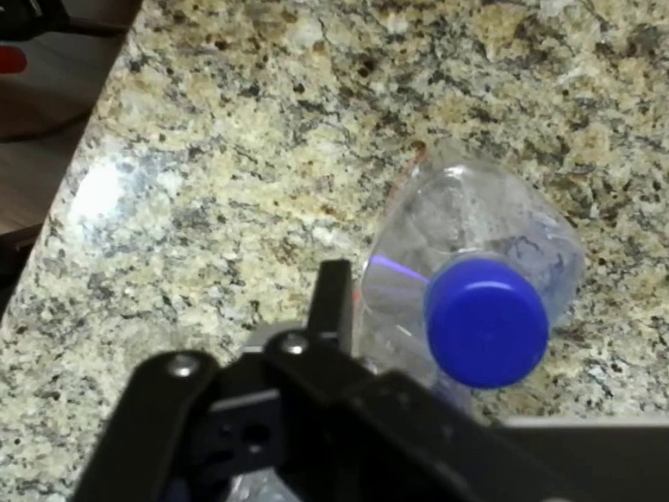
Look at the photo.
Q1. How about the blue cap at <484, 306>, does it exceed 4.6 centimeters across?
A1. no

Q2. Find the distance between the blue cap at <484, 306> and the camera. Measure in cm.
A2. around 15.0 centimeters

Q3. What's the length of the vector from the blue cap at <484, 306> to the bottle at <476, 263>, in cm?
A3. around 1.4 centimeters

